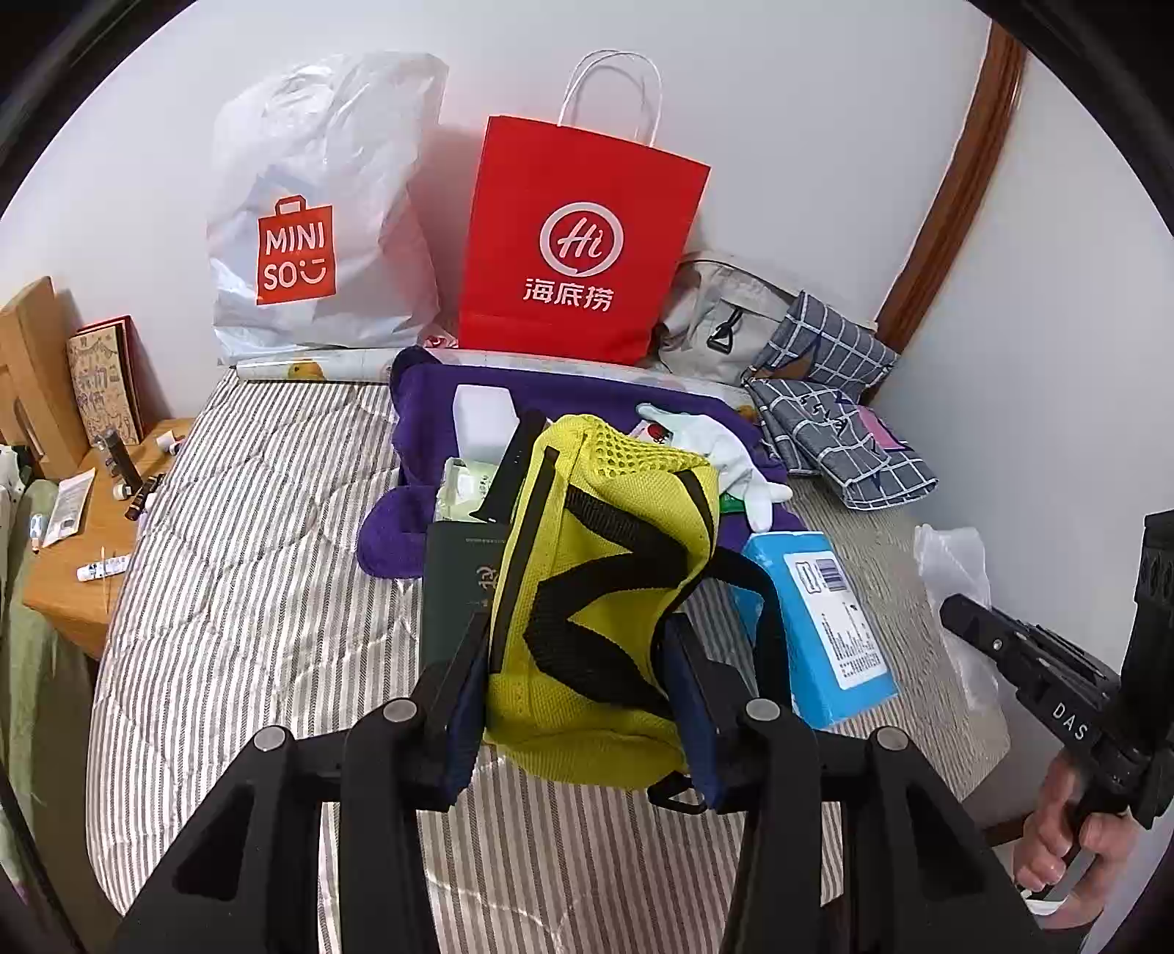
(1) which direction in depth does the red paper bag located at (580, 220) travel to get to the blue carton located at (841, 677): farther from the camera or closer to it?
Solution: closer
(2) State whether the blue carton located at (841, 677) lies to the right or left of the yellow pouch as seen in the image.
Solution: right
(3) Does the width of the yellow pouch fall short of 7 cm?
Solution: yes
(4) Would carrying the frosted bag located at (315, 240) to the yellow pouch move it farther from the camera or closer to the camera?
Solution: closer
